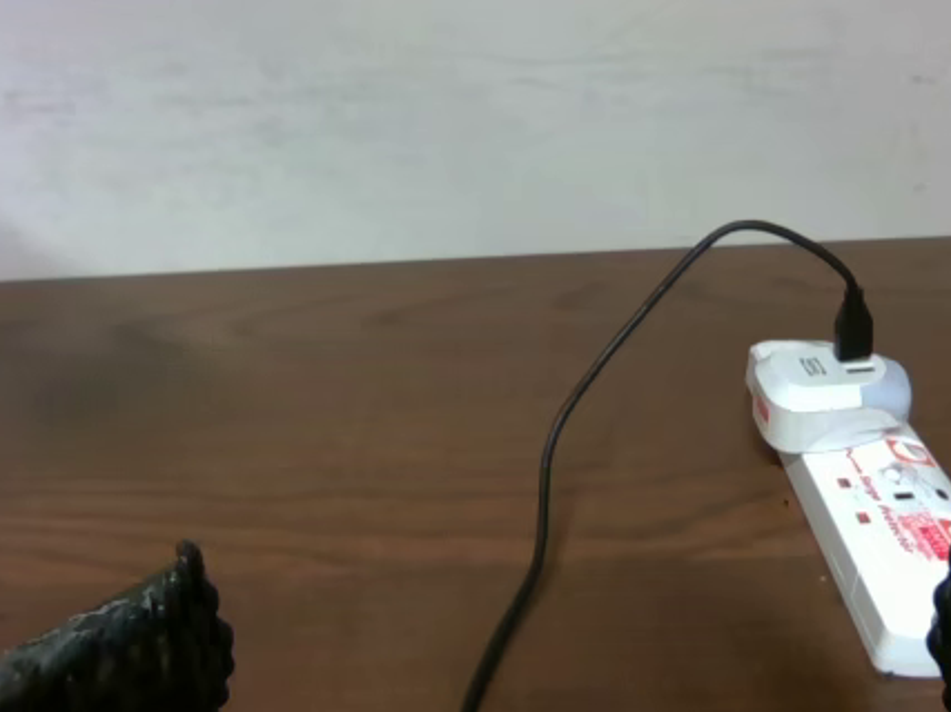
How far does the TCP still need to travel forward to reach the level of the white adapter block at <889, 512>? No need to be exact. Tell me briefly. 17 centimeters from the fingertips.
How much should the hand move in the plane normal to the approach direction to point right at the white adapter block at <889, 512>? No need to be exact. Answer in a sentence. You'd move 13 centimeters right and 11 centimeters down.
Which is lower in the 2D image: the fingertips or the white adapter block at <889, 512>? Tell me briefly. In the 2D image, the fingertips appear lower than the white adapter block at <889, 512>.
